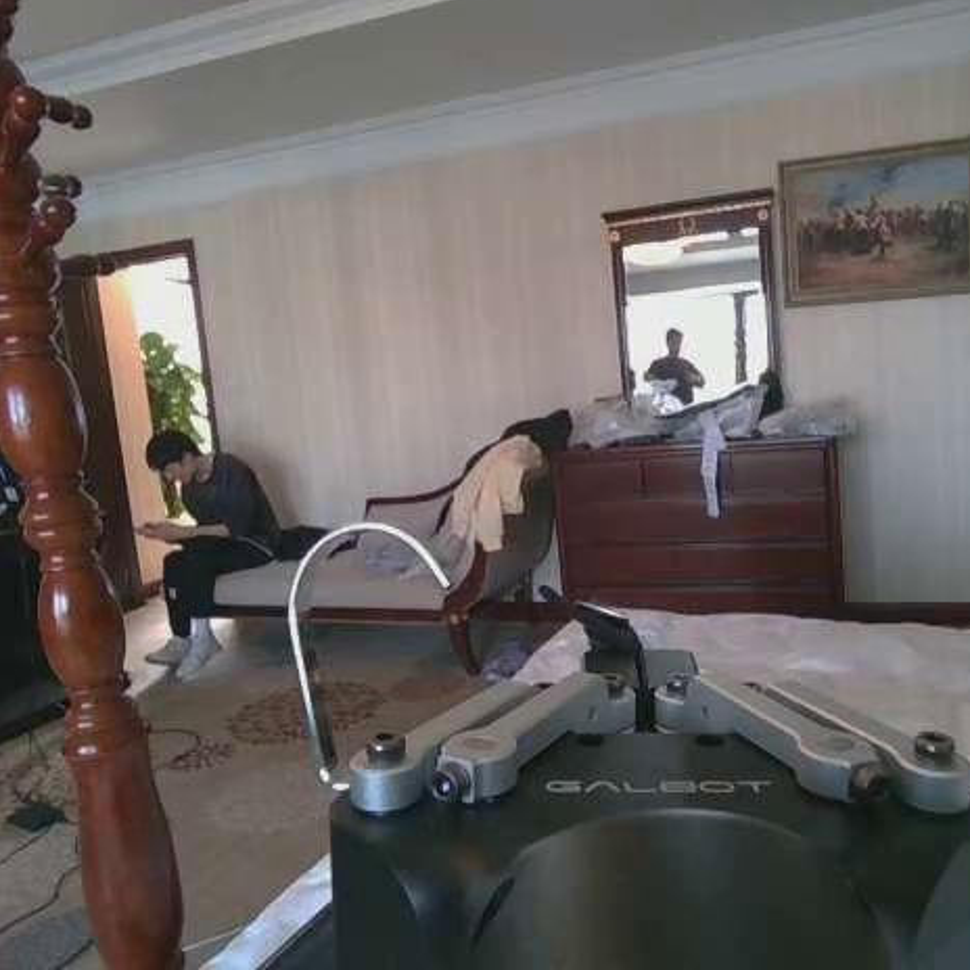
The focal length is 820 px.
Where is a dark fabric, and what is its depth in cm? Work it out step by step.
Pixel: (231, 498)
Edge pixels: (207, 477), (274, 548)
Apparent size = √((274 - 207)² + (548 - 477)²) = 98 px
Physical size ≈ 48.1 cm
Distance = focal length · physical size / apparent size = 820 · 48.1 / 98 = 402.5 cm
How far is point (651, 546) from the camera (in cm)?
339.3
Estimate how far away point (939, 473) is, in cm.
347.7
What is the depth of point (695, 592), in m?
3.360
